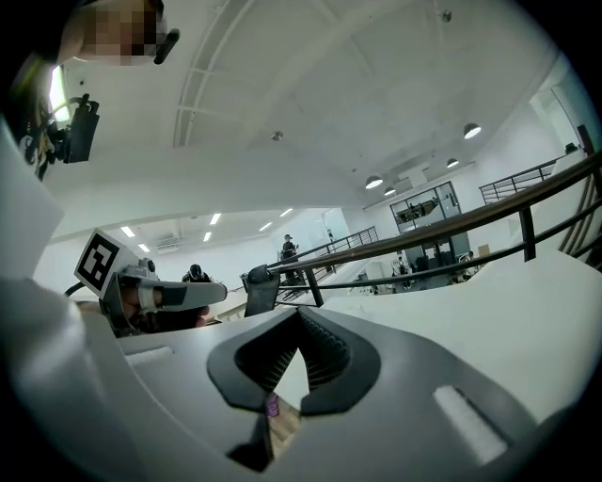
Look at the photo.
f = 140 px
**Need depth of the spot at pixel column 372, row 303 from the camera.**
About 2.0 feet from the camera.

**Q: distance between the spot at pixel column 292, row 121 and the spot at pixel column 372, row 303?**
I get 10.3 feet.

**Please compute the straight-line distance between the spot at pixel column 182, row 184 and the spot at pixel column 343, row 148.**
Around 12.2 feet, point to point.

**Tell me the distance between the camera and the spot at pixel column 256, row 181.**
It's 8.9 feet away.

**Say how much deeper the spot at pixel column 292, row 121 sits than the spot at pixel column 267, row 292.**
Roughly 3.3 feet farther from the camera.

**Compared with the spot at pixel column 343, row 148, is the spot at pixel column 259, row 270 farther from the camera? Write 1 for yes and 0 for no.**
0

